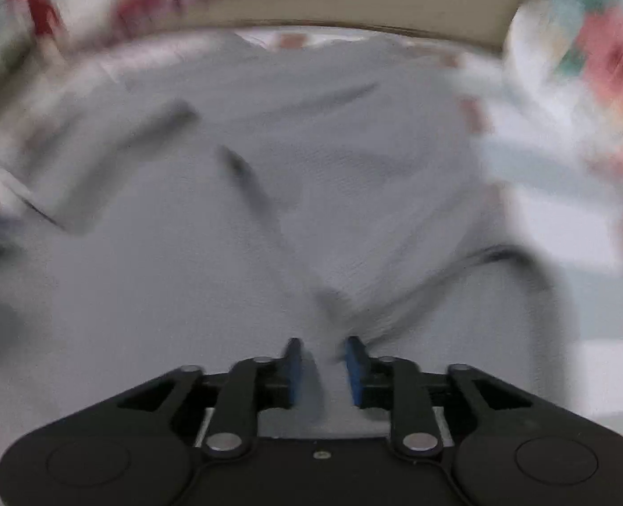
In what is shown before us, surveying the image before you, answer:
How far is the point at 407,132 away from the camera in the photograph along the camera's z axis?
27.2cm

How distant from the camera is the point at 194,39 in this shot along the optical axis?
448 mm

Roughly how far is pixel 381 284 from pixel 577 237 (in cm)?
19.9

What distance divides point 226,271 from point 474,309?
0.541ft

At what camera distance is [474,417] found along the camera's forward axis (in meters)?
0.060

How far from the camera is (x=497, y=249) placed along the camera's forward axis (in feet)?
0.673

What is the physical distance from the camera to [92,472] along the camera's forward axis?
0.126 feet

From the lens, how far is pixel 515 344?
17.5cm

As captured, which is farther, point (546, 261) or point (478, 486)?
point (546, 261)

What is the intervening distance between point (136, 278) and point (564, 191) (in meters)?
0.393

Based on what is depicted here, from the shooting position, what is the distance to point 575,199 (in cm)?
24.9

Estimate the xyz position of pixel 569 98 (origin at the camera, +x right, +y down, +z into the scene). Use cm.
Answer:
(34.4, -21.5, 30.8)

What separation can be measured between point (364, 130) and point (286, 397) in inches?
9.73

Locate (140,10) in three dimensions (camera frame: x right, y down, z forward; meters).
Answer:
(-0.296, -0.421, 0.398)

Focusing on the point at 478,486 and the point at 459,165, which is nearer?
the point at 478,486

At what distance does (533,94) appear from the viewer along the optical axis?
31.9cm

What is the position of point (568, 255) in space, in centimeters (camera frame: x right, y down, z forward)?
(21.6, -0.1, 21.8)

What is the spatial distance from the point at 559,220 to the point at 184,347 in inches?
12.45

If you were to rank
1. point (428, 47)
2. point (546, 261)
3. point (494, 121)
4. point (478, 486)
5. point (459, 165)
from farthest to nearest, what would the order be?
point (428, 47) > point (494, 121) > point (459, 165) > point (546, 261) > point (478, 486)

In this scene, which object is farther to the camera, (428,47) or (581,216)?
(428,47)

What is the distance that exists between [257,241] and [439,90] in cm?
25.8

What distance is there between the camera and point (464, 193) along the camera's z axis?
0.233 m

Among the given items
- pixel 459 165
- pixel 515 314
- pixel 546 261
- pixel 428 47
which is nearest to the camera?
pixel 515 314
